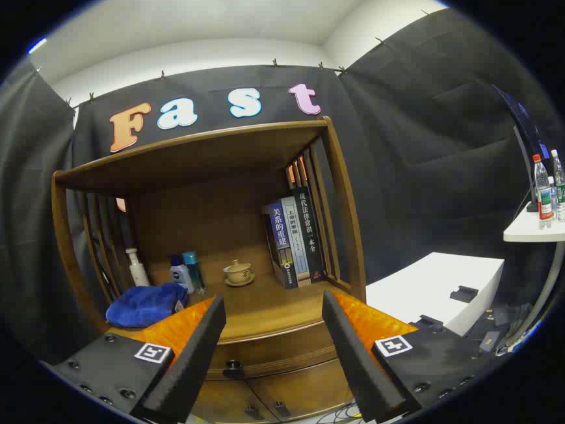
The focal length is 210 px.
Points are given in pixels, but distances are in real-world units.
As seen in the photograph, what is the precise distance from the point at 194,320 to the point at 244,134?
1.120 feet

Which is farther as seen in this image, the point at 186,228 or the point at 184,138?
the point at 186,228

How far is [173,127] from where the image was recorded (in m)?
1.035

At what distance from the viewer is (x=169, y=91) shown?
1.030 meters

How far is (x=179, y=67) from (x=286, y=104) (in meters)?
0.900

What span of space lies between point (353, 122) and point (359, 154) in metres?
0.297

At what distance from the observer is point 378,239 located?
1.276m

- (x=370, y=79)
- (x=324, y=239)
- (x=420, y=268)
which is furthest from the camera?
(x=370, y=79)

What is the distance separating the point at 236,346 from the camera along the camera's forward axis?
0.302 metres

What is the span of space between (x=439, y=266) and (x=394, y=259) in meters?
0.685

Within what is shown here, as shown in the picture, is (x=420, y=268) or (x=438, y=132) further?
(x=438, y=132)

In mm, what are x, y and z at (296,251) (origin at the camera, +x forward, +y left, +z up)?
(518, -34, -111)

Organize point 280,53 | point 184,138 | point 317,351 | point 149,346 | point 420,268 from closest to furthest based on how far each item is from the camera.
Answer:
point 149,346 < point 184,138 < point 317,351 < point 420,268 < point 280,53

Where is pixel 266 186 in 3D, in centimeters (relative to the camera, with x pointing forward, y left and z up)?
(71.1, 5.4, 9.7)

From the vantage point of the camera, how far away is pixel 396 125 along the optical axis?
3.715 feet

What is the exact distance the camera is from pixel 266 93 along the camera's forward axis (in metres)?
1.216

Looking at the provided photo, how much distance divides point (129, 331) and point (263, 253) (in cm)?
50.0

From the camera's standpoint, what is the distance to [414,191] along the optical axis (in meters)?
1.126

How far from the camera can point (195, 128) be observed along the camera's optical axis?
1.073 meters

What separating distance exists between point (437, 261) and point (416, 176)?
0.641 metres

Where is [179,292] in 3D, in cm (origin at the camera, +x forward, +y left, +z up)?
(44.7, 25.3, -22.9)

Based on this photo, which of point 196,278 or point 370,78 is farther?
point 370,78

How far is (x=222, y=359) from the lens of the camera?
11.73 inches
